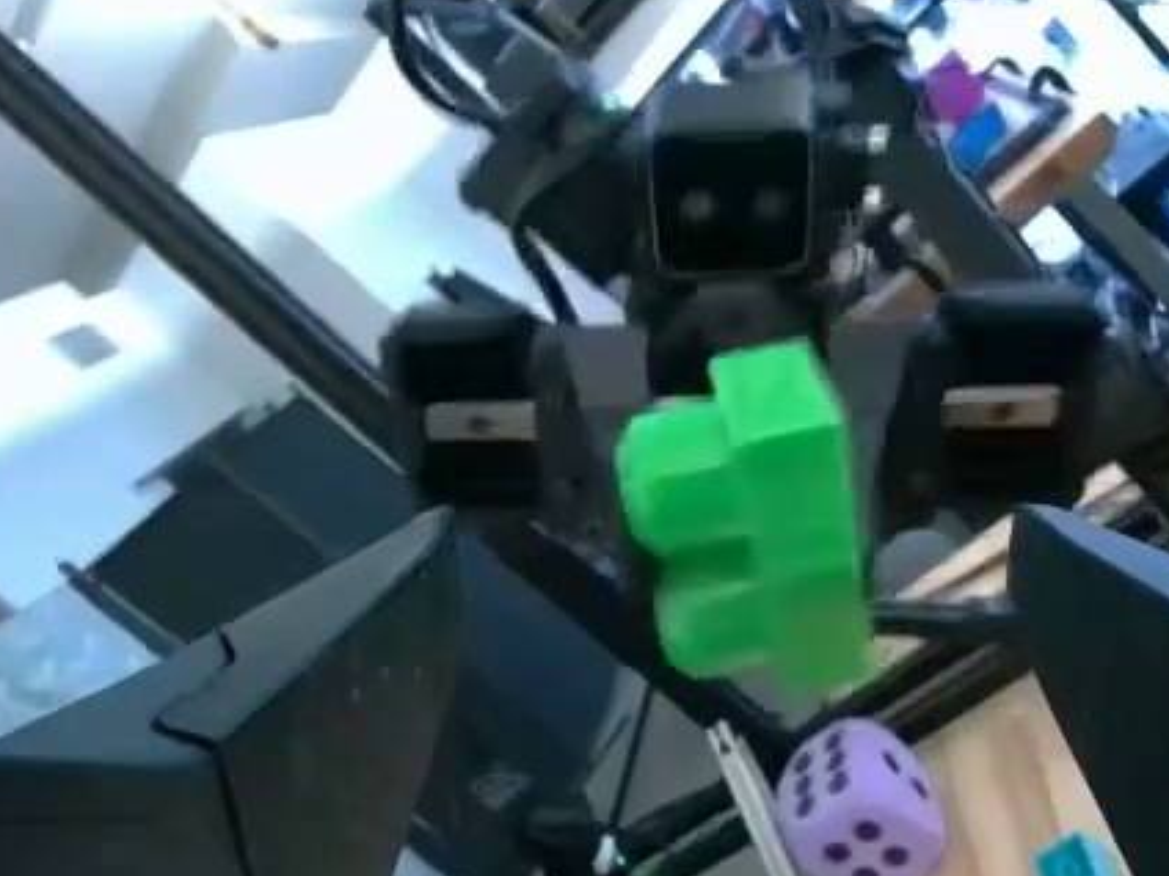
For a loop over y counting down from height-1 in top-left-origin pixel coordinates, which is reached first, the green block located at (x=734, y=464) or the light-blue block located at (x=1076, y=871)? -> the light-blue block
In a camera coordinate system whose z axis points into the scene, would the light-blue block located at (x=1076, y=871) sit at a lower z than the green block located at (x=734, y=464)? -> no
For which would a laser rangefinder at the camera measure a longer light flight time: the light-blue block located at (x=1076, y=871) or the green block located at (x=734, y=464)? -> the light-blue block
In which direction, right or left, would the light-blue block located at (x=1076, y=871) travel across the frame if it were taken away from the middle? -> right
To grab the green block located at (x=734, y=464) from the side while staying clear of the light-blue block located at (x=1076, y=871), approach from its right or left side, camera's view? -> left
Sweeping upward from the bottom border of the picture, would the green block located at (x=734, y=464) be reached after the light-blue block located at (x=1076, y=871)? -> yes
